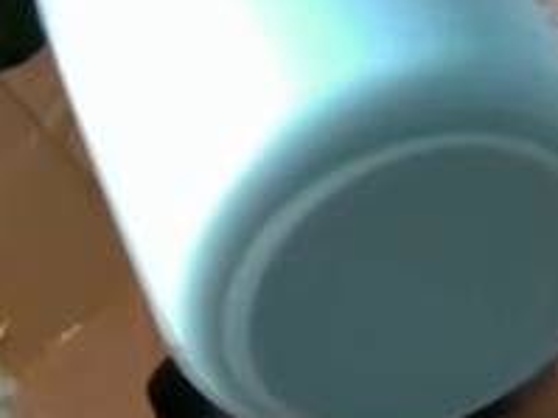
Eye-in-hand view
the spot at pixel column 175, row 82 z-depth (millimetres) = 105
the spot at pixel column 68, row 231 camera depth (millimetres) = 1017
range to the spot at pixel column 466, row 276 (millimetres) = 106
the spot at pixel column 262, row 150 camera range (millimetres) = 93
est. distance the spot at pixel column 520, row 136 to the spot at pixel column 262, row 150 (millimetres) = 27
